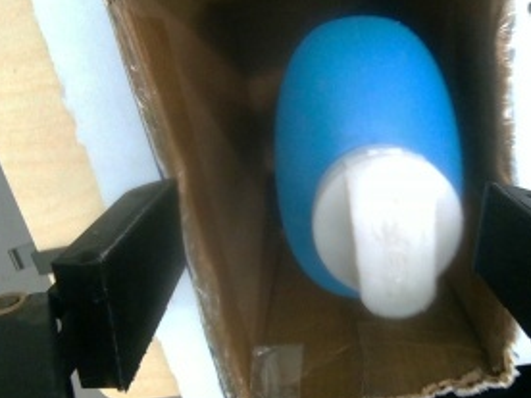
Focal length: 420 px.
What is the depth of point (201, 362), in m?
0.35
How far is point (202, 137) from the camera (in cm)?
15.3
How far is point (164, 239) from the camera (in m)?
0.09
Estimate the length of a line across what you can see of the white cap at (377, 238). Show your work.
Real size ≈ 3.3 cm
Edge pixels: (353, 287), (418, 157)
Apparent size = √((418 - 353)² + (287 - 157)²) = 145 px
